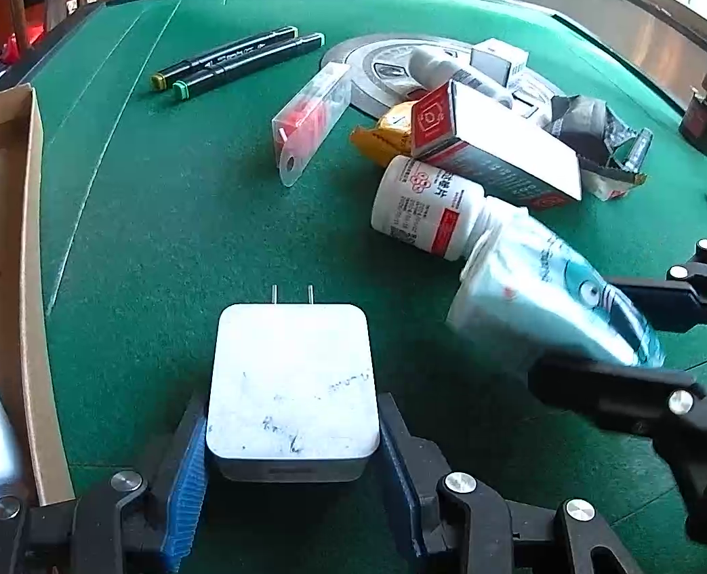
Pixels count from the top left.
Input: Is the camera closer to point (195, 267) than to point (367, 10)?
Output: Yes
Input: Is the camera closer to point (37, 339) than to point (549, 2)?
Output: Yes
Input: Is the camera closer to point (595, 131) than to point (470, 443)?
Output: No
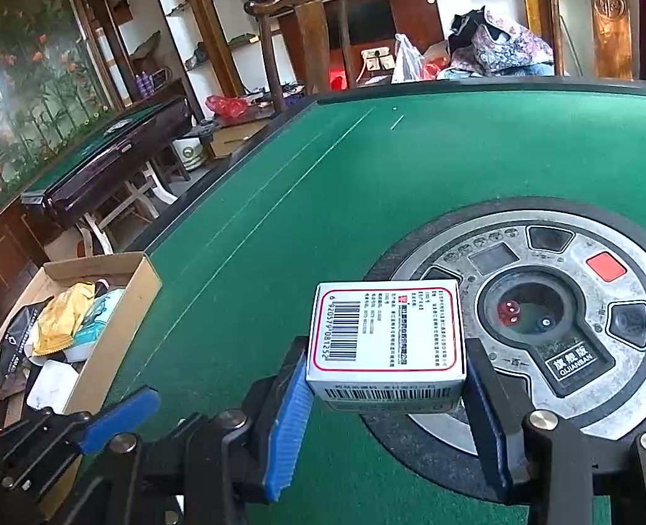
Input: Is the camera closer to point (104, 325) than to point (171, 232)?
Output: Yes
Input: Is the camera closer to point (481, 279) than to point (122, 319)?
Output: Yes
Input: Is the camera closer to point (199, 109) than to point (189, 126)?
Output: No
